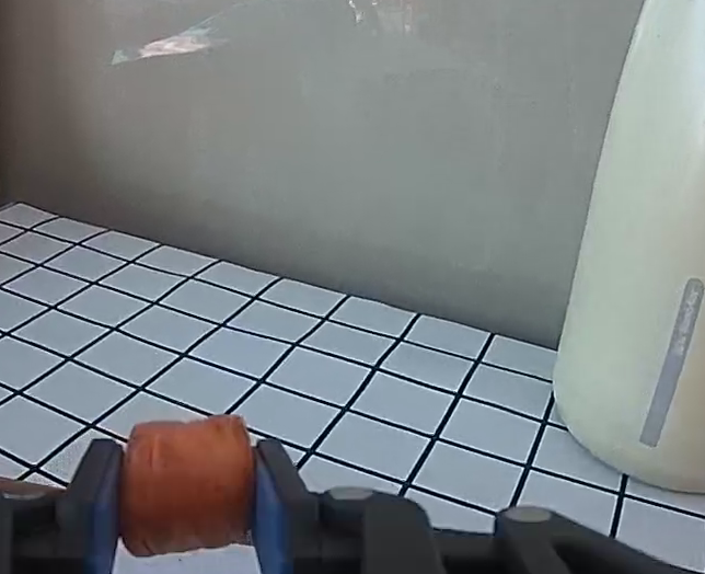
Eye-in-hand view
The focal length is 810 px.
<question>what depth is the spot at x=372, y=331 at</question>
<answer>18.7 inches</answer>
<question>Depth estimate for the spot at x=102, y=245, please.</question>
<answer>21.5 inches</answer>
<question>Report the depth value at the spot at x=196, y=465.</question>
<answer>4.9 inches</answer>
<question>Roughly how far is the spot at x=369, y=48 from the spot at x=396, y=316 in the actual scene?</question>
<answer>6.5 inches</answer>
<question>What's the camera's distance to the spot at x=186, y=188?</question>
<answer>23.0 inches</answer>
